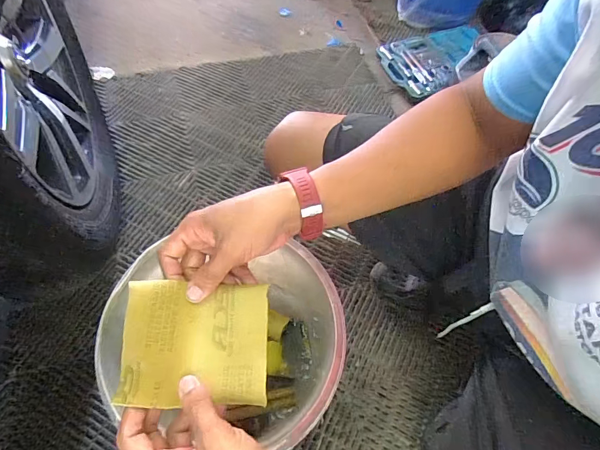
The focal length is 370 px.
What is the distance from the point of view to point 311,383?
59.5 cm

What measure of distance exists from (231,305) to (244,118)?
771 mm

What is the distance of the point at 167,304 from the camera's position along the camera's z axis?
343 millimetres

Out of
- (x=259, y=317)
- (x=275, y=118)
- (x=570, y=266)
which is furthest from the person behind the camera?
(x=275, y=118)

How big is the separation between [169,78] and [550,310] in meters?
1.095

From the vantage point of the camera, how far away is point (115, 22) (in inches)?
47.44

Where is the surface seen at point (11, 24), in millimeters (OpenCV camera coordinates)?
(-478, -331, 589)

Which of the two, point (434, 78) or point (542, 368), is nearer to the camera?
point (542, 368)

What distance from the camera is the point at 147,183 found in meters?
0.898

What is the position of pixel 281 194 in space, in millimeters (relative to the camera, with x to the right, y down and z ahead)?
(-18, -30, 355)

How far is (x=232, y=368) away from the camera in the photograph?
340 mm

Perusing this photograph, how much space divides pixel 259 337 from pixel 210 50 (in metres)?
1.099

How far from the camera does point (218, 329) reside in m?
0.356

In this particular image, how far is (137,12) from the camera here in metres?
1.268

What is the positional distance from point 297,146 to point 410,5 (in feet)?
3.310

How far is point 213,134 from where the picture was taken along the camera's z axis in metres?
0.990

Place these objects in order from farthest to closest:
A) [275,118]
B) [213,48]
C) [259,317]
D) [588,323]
[213,48] > [275,118] > [259,317] > [588,323]

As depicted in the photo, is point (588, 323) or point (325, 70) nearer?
point (588, 323)

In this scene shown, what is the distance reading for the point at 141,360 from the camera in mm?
308

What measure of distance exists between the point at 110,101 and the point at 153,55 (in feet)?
0.783

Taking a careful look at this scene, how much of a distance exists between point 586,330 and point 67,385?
782 mm

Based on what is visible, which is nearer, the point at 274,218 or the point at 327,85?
the point at 274,218

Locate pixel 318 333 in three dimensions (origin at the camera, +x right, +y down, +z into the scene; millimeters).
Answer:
(31, 190, 644)
